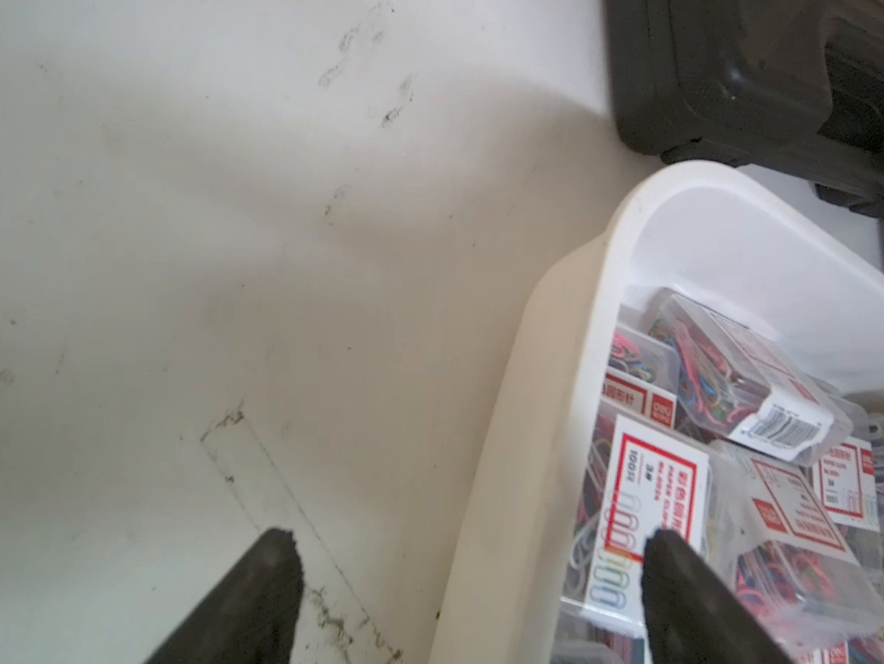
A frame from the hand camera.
Q1. How far should you strafe to line up with the black case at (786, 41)? (in inches)
A1. right 4.9 in

Q2. From this vantage point, how far off is the black case? (in inches)
A2. around 8.0 in

